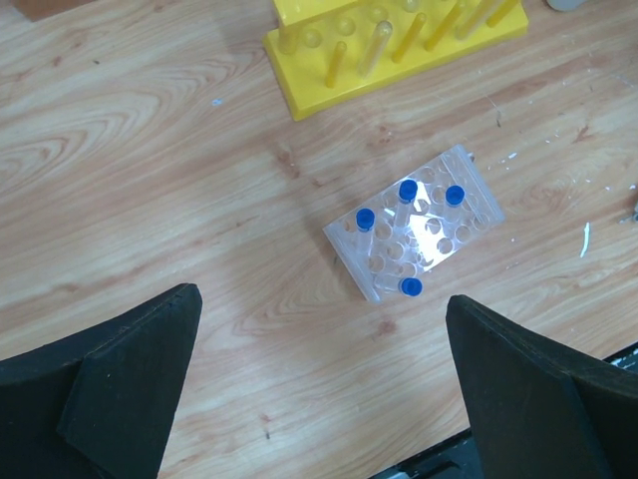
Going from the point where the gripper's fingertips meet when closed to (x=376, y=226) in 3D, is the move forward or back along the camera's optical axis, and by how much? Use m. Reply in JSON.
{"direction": "forward", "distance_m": 0.207}

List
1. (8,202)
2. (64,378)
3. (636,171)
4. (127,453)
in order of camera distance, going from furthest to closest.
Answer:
(636,171) → (8,202) → (127,453) → (64,378)

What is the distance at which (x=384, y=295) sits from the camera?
1.221ft

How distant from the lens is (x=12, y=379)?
0.07 m

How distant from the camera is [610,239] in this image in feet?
1.33

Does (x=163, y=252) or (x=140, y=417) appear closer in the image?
(x=140, y=417)

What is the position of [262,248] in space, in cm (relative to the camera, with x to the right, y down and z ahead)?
(-4.9, 0.8, 37.4)

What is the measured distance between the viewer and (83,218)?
0.36 metres

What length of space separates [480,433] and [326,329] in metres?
0.27

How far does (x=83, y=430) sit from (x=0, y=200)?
0.36 m

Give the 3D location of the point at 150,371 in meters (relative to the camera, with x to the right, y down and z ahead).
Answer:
(-0.043, 0.034, 0.109)

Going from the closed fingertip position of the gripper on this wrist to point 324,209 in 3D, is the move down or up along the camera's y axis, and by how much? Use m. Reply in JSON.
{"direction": "up", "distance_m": 0.047}

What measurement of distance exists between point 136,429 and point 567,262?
0.41 meters

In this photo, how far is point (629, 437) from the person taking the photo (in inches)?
2.32

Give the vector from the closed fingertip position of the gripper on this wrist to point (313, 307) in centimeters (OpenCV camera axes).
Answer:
(-0.6, 4.0, 22.7)

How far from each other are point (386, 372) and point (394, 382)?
0.038 feet

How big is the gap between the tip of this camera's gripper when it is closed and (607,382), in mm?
91

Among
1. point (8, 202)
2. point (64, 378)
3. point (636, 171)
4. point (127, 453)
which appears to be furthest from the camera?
point (636, 171)

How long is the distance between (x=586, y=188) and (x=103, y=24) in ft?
1.51

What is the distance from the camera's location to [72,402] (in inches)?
3.01

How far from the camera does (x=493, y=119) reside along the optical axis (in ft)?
1.30

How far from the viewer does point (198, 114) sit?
1.221 ft

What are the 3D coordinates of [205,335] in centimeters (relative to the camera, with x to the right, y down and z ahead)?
(-9.6, 8.2, 36.7)

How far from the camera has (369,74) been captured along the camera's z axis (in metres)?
0.37

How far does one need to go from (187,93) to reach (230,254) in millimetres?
144

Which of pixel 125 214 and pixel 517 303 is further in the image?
pixel 517 303

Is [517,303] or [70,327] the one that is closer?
[70,327]
